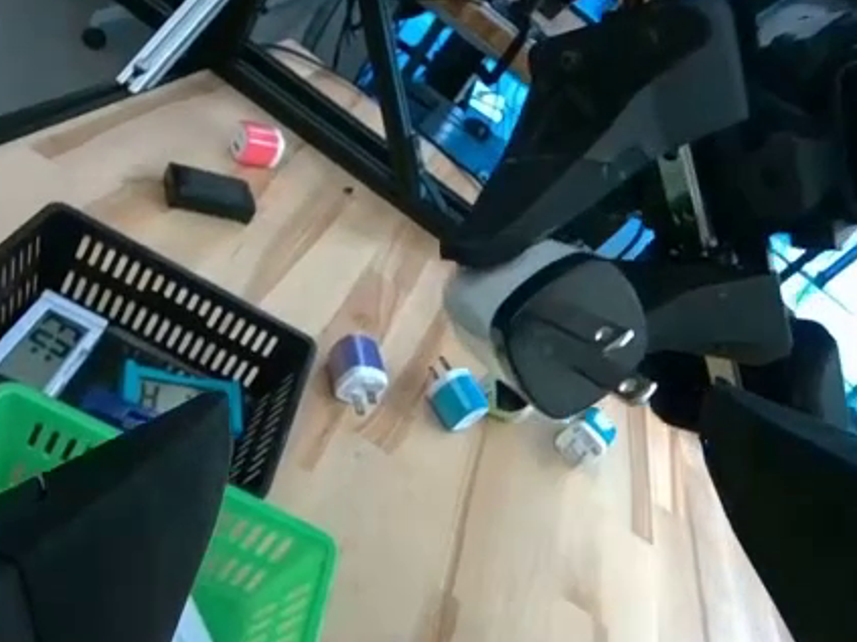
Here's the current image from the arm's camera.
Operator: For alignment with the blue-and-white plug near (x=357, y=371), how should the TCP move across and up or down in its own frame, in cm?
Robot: 5.0cm to the left and 12.3cm down
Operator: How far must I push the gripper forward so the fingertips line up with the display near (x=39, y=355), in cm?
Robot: approximately 19.2cm
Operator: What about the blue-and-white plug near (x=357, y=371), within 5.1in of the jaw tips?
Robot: no
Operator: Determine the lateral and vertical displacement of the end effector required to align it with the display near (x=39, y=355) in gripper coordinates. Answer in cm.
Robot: 19.3cm to the left and 7.3cm down
